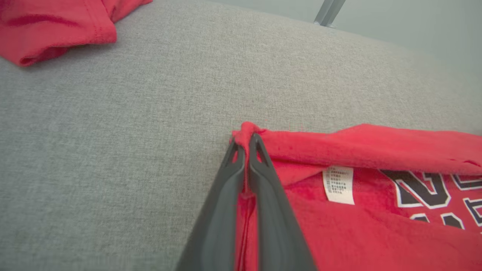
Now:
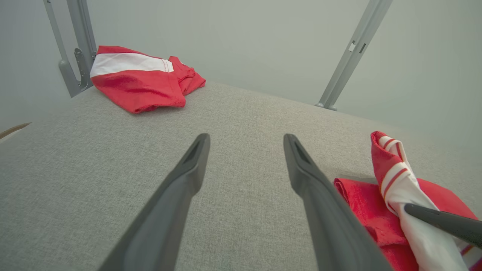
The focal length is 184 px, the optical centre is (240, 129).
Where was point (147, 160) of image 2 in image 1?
[57, 160]
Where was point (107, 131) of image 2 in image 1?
out of view
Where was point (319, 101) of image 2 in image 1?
[315, 19]
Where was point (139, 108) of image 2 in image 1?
[28, 57]
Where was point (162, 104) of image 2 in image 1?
[69, 42]
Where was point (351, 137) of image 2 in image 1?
[376, 69]
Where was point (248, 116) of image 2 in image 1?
[230, 48]
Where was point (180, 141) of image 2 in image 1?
[116, 110]
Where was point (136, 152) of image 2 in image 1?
[35, 145]
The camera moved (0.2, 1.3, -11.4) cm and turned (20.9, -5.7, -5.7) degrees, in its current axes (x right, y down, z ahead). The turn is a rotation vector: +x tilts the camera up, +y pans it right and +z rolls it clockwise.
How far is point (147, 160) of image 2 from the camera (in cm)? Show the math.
In image 1: (57, 160)
Lens distortion: too large to triangulate
Depth: about 23.4 cm
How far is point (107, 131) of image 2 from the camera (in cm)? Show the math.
In image 1: out of view, so can't triangulate
Depth: about 26.0 cm
